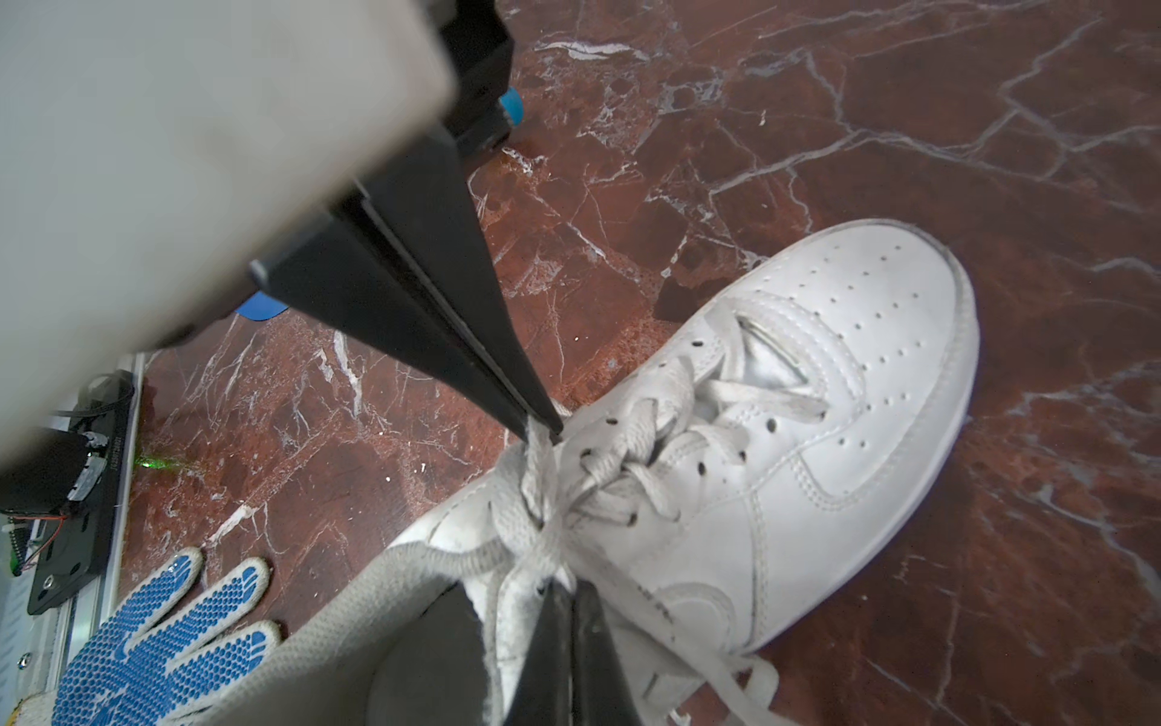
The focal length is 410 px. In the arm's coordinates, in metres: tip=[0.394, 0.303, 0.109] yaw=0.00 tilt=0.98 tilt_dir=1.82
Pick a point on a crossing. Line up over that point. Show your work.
Crossing: pixel (540, 497)
Where the gripper would land: (641, 593)
Offset right in the image ~ -0.001 m
Offset up in the image ~ 0.020 m
Image right, in the arm's axes = (cos(yaw), sin(yaw)) = (cos(0.00), sin(0.00)) = (1.000, 0.000)
Image up, in the arm's axes = (-sin(yaw), cos(yaw)) = (0.000, 1.000)
Move = offset right * image right + offset up * image up = -0.001 * (1.000, 0.000) + 0.020 * (0.000, 1.000) = (-0.001, 0.020) m
Target = tip + move = (0.394, 0.303) + (-0.001, 0.020) = (0.393, 0.323) m
Length of the move = sqrt((-0.001)**2 + 0.020**2) = 0.02002 m
Lined up before moving (within 0.02 m)? 0.02002 >= 0.02, so no
